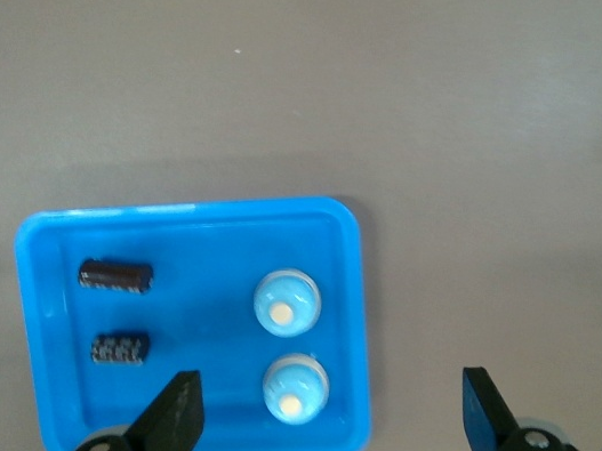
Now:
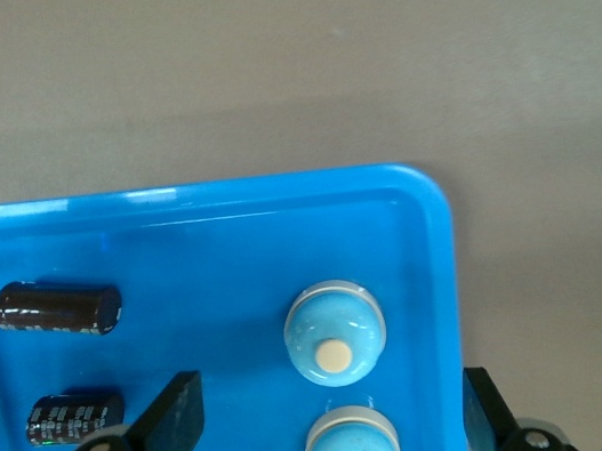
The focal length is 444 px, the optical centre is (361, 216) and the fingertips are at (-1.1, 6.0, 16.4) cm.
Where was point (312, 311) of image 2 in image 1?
[271, 286]
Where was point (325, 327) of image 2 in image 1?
[278, 297]
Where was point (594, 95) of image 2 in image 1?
[460, 158]
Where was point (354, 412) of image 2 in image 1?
[298, 357]
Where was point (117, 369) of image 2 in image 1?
[146, 319]
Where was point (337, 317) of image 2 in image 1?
[286, 291]
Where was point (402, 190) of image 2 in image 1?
[329, 213]
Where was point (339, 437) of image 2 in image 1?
[286, 372]
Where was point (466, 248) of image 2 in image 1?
[375, 253]
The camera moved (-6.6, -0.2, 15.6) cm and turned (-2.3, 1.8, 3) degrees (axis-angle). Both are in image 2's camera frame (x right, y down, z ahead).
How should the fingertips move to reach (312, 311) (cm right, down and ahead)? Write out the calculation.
In image 1: (271, 286)
Lens distortion: small
Corrected for the turn = (271, 286) rotated by (2.3, -1.8, -3) degrees = (260, 273)
Shift in x = 260 - 312 = -52 px
Pixels from centre = 260 - 361 = -101 px
Depth = (focal length * move right - pixels from centre * move ahead) / shift = (444 * (-6.6) - (-101) * 15.6) / (-52) = (-2930.4 - (-1575.6)) / (-52) = -1354.8 / (-52) = 26.1 cm
Right of the camera = (x - centre x) * depth / focal length = (312 - 361) * 26.1 / 444 = -2.9 cm
Down from the camera = (y - centre y) * depth / focal length = (311 - 216) * 26.1 / 444 = 5.6 cm
Offset = (right, down, depth) - fingertips = (-2.9, 5.6, 26.1) - (-1.1, 6.0, 16.4) = (-1.8, -0.4, 9.7) cm
Between the fingers? no
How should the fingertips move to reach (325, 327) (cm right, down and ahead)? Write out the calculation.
In image 1: (278, 297)
Lens distortion: small
Corrected for the turn = (278, 297) rotated by (2.3, -1.8, -3) degrees = (268, 284)
Shift in x = 268 - 325 = -57 px
Pixels from centre = 268 - 361 = -93 px
Depth = (focal length * move right - pixels from centre * move ahead) / shift = (444 * (-6.6) - (-93) * 15.6) / (-57) = (-2930.4 - (-1450.8)) / (-57) = -1479.6 / (-57) = 26.0 cm
Right of the camera = (x - centre x) * depth / focal length = (325 - 361) * 26.0 / 444 = -2.1 cm
Down from the camera = (y - centre y) * depth / focal length = (327 - 216) * 26.0 / 444 = 6.5 cm
Offset = (right, down, depth) - fingertips = (-2.1, 6.5, 26.0) - (-1.1, 6.0, 16.4) = (-1.0, 0.5, 9.6) cm
Between the fingers? no
